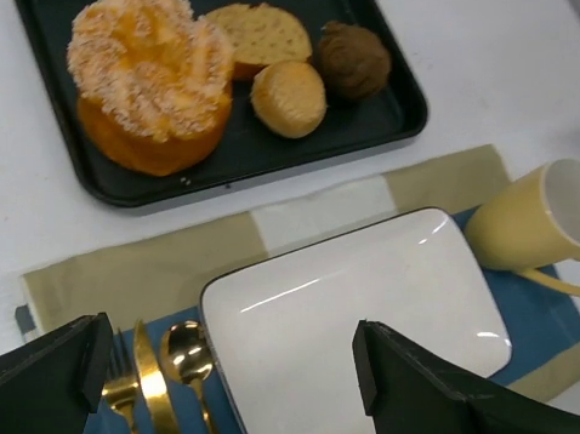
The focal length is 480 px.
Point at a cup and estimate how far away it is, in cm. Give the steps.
Pixel: (528, 233)
Edge pixels: (532, 281), (570, 159)
Apparent size = √((570 - 532)² + (281 - 159)²) = 128 px
Real size ≈ 10.8 cm
Distance from the camera = focal length × real size / apparent size = 480 × 10.8 / 128 = 40.5 cm
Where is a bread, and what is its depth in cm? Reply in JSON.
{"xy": [266, 35], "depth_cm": 42.6}
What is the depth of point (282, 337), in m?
0.352
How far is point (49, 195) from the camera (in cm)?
35.3
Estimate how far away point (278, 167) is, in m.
0.400
